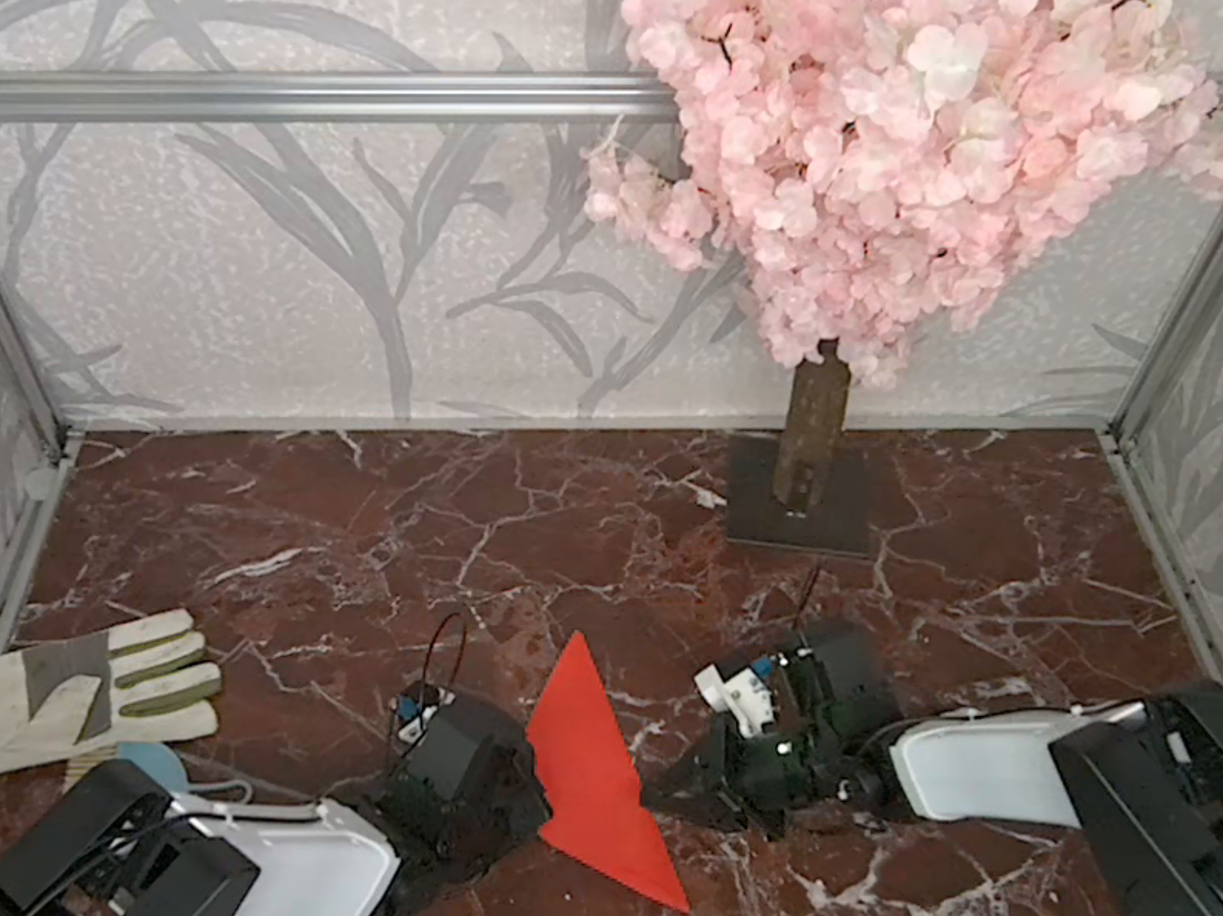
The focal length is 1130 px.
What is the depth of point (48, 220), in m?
1.073
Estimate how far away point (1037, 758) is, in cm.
59.2
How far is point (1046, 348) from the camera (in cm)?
120.9
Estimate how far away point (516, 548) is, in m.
1.137
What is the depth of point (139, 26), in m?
0.939
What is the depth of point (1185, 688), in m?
0.561
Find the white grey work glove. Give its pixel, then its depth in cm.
(148, 681), 101.9 cm
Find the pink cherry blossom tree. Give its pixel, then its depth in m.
(903, 88), 0.610 m
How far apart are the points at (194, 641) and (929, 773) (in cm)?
66.0
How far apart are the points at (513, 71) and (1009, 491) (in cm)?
65.9
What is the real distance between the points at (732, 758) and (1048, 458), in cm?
58.5
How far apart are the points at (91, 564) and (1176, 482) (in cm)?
112.9
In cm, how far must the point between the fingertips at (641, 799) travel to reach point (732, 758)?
10.3
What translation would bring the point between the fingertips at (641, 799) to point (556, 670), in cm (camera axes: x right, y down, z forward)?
-6.8, -9.2, 10.4
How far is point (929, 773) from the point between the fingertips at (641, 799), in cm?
28.5
